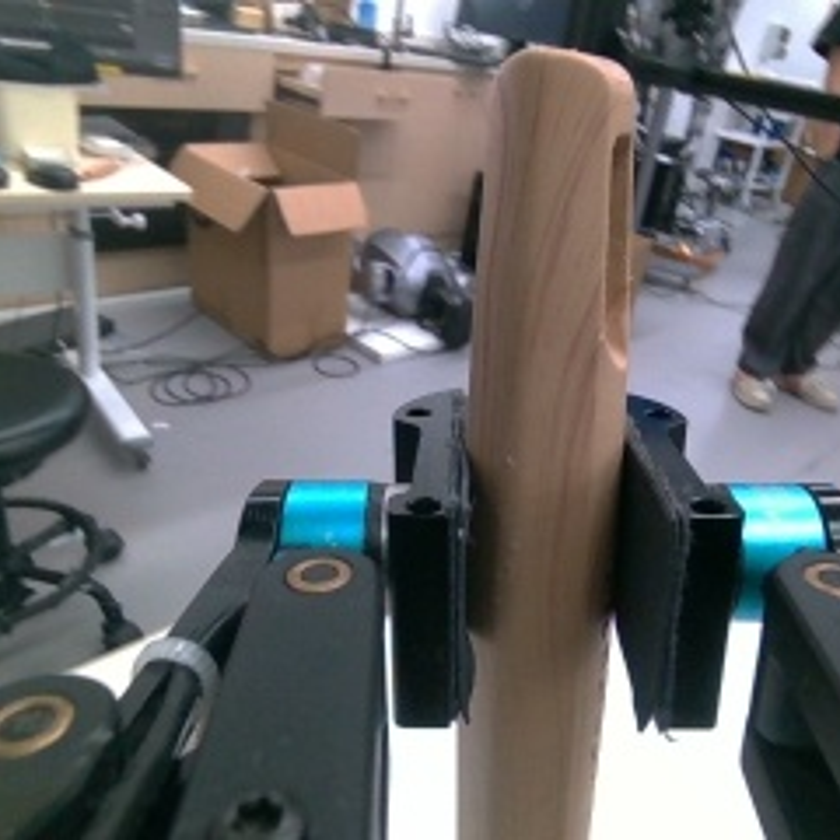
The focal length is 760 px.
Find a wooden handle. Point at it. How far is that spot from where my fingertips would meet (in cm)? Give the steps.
Where the fingertips would meet: pixel (523, 469), depth ≈ 11.4 cm
Wooden handle: pixel (547, 365), depth ≈ 8.2 cm
Forward = object depth − fingertip depth = 8.2 − 11.4 = -3.2 cm
Right of the fingertips ≈ 0.0 cm
Down from the fingertips ≈ -1.3 cm
Straight-line distance = √(forward² + right² + down²) = √((-3.2)² + 0.0² + (-1.3)²) = 3.5 cm
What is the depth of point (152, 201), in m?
1.416
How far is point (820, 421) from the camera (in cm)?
244.8
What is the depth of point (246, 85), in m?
2.506
